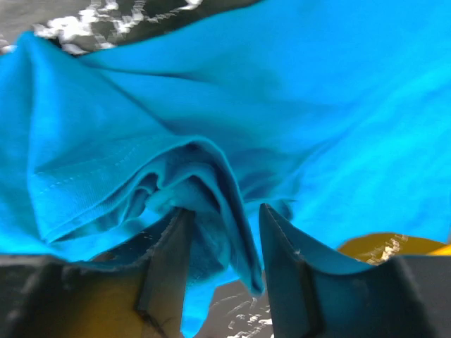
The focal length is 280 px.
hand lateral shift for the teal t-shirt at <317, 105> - 5.5 cm to the right
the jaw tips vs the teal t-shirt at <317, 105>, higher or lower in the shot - lower
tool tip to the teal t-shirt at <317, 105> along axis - 5.3 cm
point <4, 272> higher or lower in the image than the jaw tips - lower
